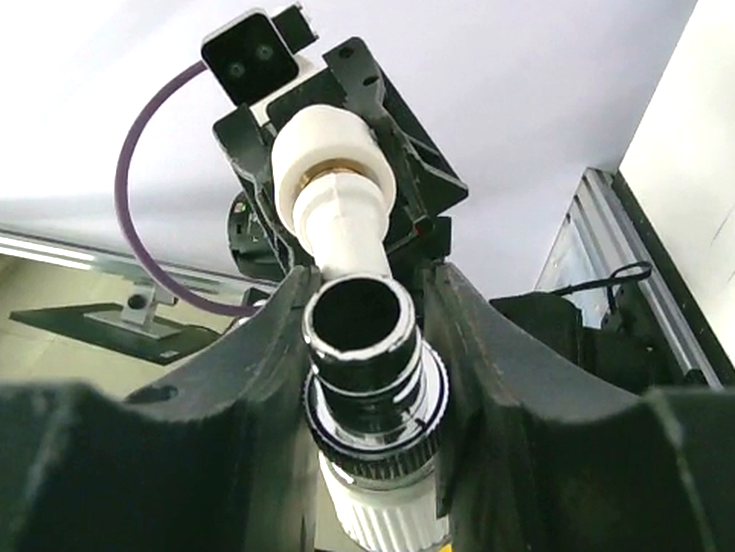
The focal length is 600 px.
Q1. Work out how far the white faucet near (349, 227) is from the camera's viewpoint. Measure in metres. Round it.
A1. Approximately 0.13 m.

